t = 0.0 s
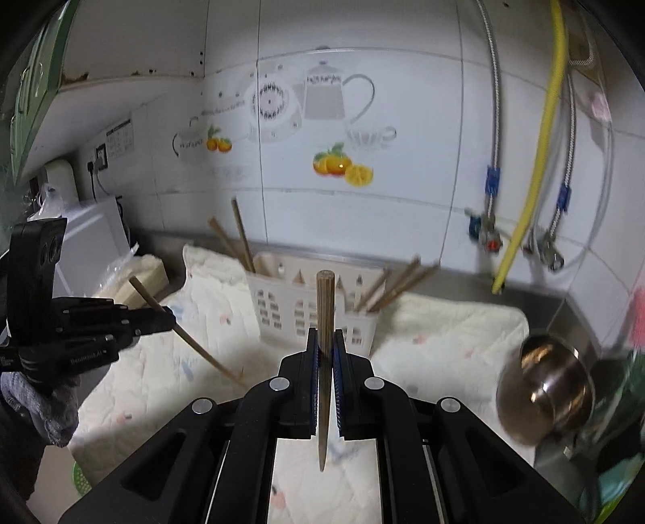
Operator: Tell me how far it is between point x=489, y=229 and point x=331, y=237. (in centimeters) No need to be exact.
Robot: Roughly 27 cm
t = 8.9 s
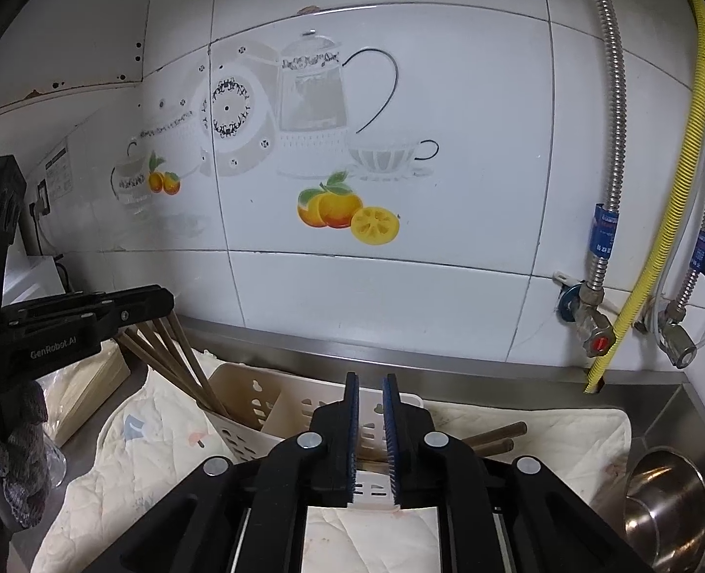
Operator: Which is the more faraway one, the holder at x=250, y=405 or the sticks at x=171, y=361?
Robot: The holder
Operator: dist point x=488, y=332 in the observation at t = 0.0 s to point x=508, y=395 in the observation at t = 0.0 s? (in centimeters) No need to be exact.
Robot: Roughly 16 cm
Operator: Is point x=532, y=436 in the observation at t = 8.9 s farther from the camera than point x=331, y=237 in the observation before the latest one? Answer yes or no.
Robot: No
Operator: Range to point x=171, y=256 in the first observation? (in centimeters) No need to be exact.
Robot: Roughly 57 cm
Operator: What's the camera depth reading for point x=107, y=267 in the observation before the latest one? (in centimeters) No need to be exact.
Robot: Roughly 42 cm
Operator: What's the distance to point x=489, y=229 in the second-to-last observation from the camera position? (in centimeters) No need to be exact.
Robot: Roughly 29 cm
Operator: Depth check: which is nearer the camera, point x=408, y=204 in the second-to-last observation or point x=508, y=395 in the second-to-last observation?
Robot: Point x=508, y=395 in the second-to-last observation
